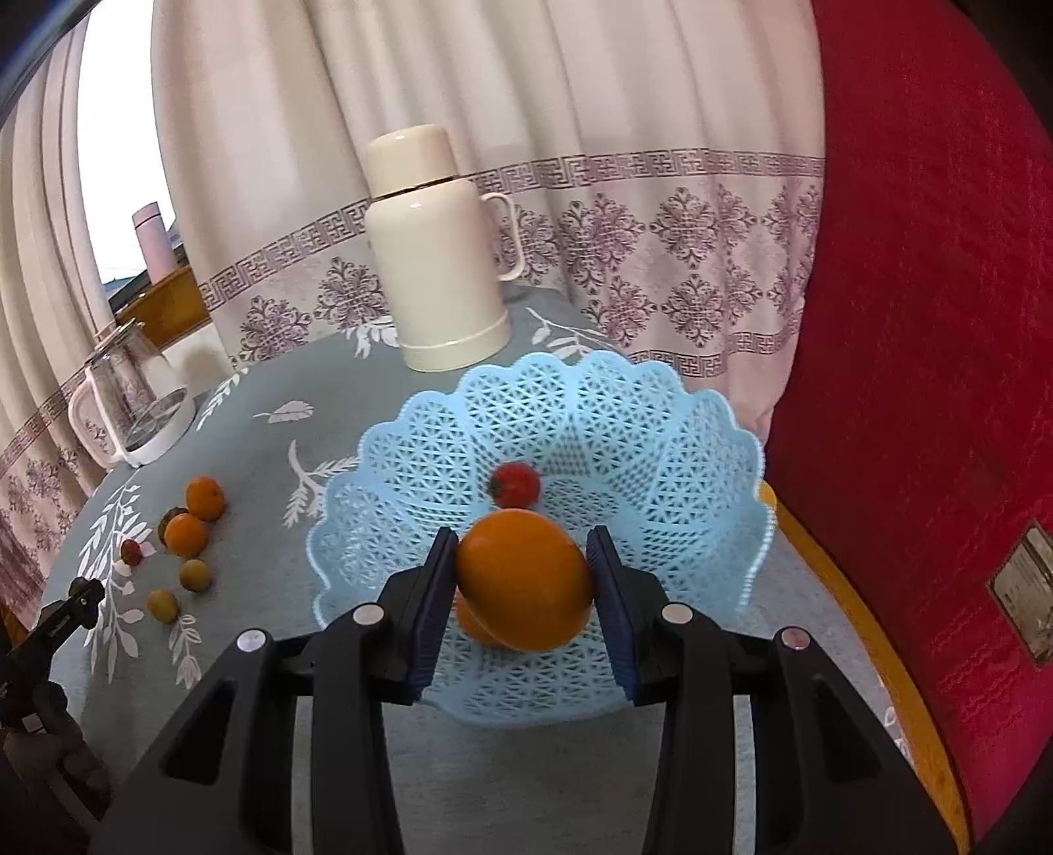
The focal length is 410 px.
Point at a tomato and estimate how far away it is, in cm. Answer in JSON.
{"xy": [513, 482], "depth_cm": 22.2}
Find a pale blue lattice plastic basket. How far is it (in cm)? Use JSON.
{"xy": [645, 458], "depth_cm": 22.7}
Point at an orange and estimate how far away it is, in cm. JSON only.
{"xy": [524, 580], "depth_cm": 10.1}
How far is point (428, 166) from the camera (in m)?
0.303
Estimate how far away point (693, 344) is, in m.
0.730
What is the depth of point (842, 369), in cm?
71.5
